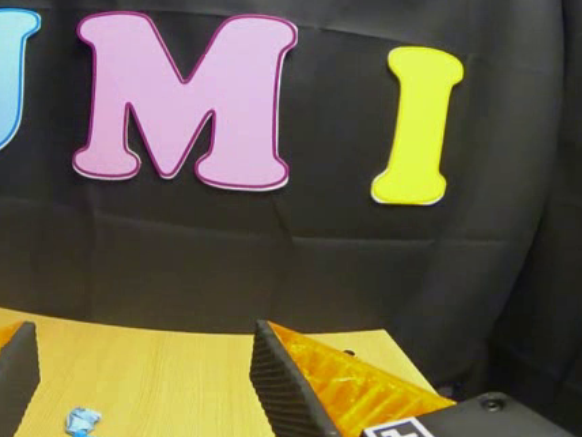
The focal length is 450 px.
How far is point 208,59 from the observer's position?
638 millimetres

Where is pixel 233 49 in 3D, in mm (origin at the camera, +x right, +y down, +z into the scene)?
(-82, -302, 642)

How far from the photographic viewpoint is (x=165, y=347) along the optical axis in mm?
723

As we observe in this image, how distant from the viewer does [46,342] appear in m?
0.635

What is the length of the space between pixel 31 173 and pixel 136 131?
0.202 meters

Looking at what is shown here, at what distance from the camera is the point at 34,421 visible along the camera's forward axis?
434mm

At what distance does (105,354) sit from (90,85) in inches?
20.22

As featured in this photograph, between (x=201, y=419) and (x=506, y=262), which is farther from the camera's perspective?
(x=506, y=262)

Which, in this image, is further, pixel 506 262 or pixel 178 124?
pixel 506 262

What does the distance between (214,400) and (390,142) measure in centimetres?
55.3

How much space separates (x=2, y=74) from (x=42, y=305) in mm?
490

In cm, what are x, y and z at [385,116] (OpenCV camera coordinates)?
(17.4, -19.1, 74.1)

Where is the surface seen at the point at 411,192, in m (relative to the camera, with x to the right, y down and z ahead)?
(0.227, -0.045, 0.796)

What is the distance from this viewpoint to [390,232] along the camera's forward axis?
810 mm

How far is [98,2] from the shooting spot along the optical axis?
0.574 m

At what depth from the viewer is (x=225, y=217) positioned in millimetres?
724

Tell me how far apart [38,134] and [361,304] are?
695mm

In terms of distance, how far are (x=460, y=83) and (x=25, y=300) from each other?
941 mm

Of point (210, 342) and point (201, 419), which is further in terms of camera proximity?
point (210, 342)

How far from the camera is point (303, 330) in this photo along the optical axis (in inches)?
33.08

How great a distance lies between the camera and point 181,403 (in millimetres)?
568
